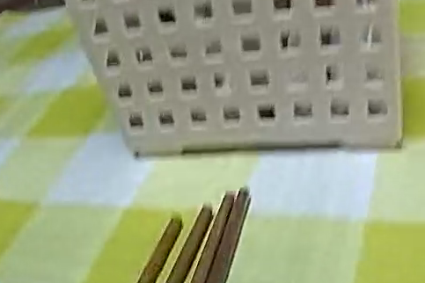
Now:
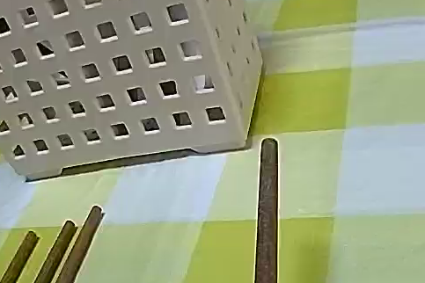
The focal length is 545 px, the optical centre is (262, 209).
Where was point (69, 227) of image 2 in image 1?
[206, 213]
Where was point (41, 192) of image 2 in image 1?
[158, 171]
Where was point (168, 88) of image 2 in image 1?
[332, 74]
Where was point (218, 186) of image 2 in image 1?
[375, 186]
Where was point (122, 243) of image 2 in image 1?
[275, 237]
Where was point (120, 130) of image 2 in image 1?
[266, 113]
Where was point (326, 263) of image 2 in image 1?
out of view
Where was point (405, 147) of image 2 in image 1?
out of view
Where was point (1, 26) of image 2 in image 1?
out of view
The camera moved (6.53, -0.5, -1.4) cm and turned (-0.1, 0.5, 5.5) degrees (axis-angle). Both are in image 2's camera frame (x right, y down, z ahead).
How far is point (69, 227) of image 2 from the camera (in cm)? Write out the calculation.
Same point in image 1: (206, 213)
Lens distortion: too large to triangulate
Depth ≈ 25.0 cm
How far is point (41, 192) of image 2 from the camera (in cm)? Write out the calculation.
Same point in image 1: (158, 171)
Lens distortion: too large to triangulate
Depth ≈ 28.5 cm
